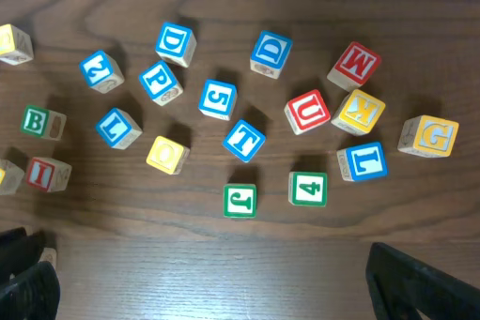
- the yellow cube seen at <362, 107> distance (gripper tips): 24.3 cm
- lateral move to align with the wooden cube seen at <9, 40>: 20.9 cm left
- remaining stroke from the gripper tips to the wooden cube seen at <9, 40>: 28.0 cm
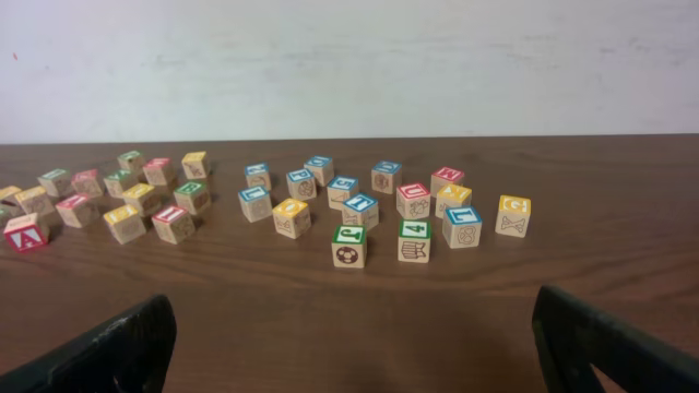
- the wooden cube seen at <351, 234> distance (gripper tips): 25.3 cm
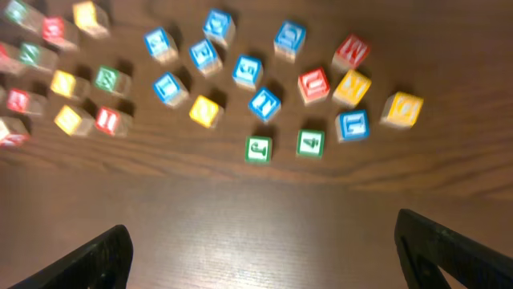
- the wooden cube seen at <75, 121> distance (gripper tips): 36.6 cm
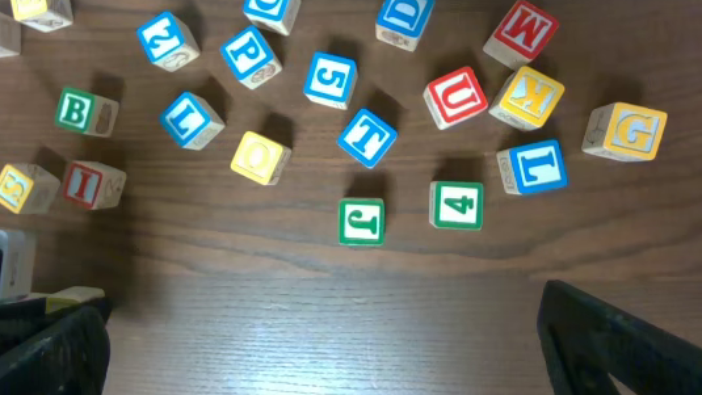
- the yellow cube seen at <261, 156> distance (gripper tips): 21.0 cm
